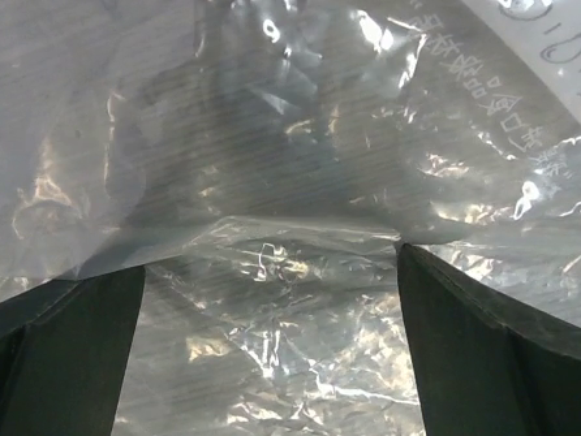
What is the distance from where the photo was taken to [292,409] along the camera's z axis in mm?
175

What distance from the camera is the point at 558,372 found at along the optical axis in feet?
0.219

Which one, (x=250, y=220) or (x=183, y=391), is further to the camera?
(x=183, y=391)

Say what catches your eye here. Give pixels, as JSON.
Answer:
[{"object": "film", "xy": [276, 116]}]

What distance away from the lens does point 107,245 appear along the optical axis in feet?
0.481

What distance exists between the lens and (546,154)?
0.141 meters

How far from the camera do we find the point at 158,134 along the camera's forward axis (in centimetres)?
13.6

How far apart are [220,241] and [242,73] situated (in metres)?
0.049

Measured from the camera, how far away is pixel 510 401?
80 millimetres

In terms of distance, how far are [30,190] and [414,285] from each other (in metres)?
0.107

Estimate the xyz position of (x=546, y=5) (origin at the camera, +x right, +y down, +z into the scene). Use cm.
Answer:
(6.4, -5.3, 12.5)

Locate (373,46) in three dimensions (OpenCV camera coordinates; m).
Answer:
(0.021, -0.044, 0.130)

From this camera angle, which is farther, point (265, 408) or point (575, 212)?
point (265, 408)

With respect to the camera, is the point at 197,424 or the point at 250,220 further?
the point at 197,424

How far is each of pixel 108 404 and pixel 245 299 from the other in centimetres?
5.2

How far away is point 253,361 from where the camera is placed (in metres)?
0.167

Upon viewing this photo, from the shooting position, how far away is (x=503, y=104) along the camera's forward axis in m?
0.137

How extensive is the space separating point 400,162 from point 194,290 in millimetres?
72
